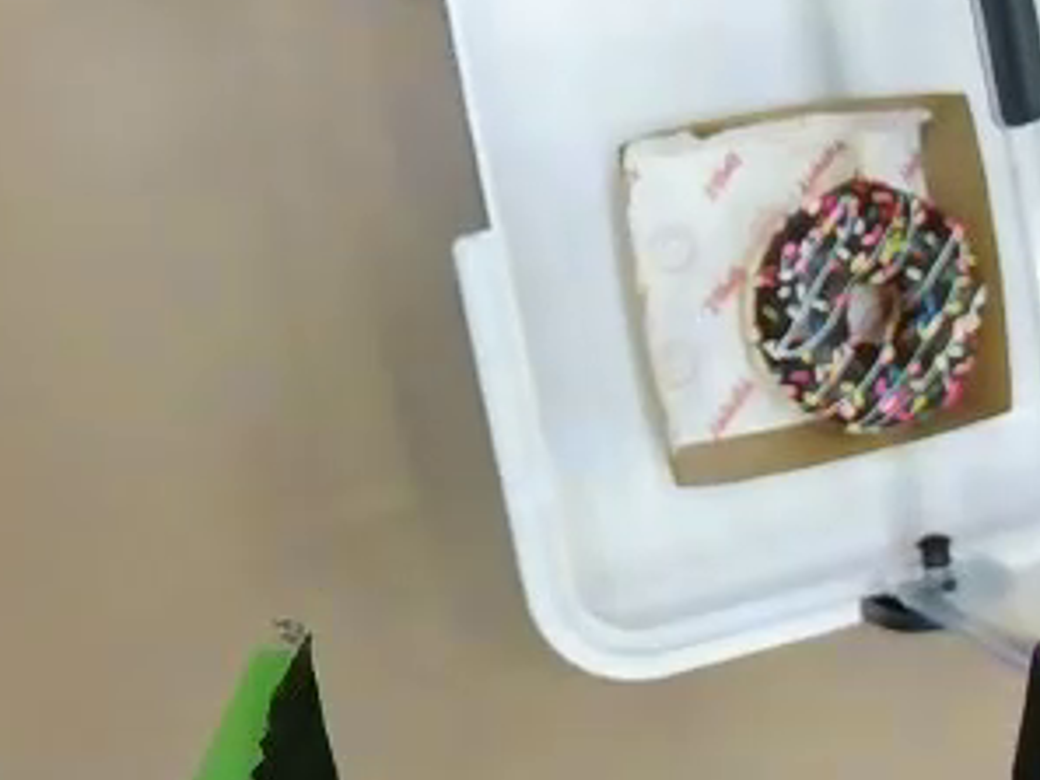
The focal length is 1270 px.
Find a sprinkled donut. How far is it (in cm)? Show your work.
Location: (866, 281)
Edges: (823, 414), (913, 198)
Size in the image = √((913 - 823)² + (414 - 198)²) = 234 px
Physical size ≈ 9.0 cm
Distance from the camera = focal length · physical size / size in the image = 1270 · 9.0 / 234 = 48.8 cm
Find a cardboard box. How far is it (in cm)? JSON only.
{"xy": [950, 141], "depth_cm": 48.0}
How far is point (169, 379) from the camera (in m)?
0.465
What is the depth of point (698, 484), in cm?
48.9
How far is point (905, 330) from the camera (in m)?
0.475
